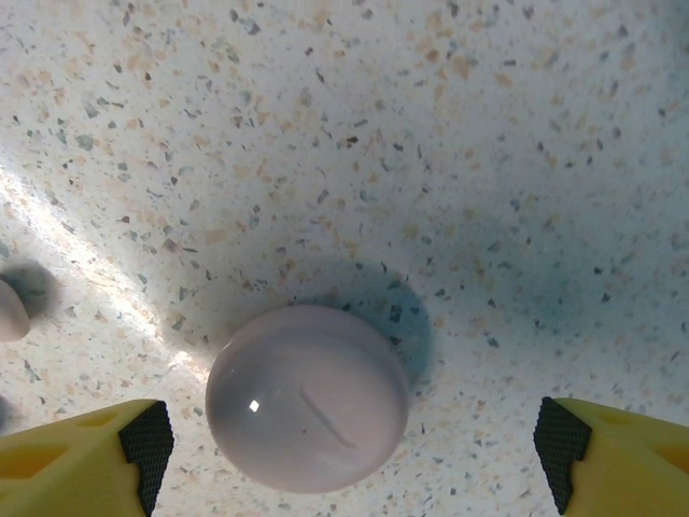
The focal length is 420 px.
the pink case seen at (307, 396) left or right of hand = left
